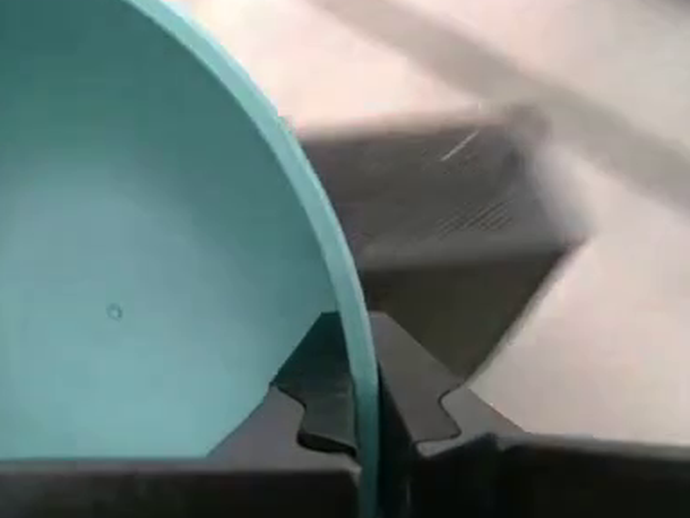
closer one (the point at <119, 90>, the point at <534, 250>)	point at <119, 90>
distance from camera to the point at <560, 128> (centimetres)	178.6
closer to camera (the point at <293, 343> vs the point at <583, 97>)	point at <293, 343>
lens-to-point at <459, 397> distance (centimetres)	7.4
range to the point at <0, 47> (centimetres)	11.3
